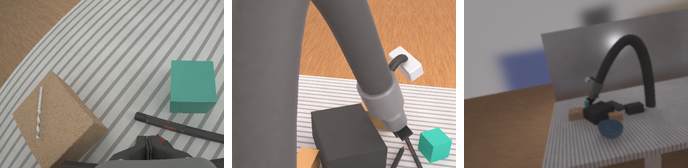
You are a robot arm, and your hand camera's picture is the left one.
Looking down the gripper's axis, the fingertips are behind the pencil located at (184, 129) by 0.030 m.
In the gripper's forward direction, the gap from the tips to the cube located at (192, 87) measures 0.015 m.
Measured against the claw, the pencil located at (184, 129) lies right.
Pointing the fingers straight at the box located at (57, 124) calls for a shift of 0.087 m to the left and 0.010 m up.
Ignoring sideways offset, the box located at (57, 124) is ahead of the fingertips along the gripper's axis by 0.017 m.
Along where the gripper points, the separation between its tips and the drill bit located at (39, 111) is 0.024 m.
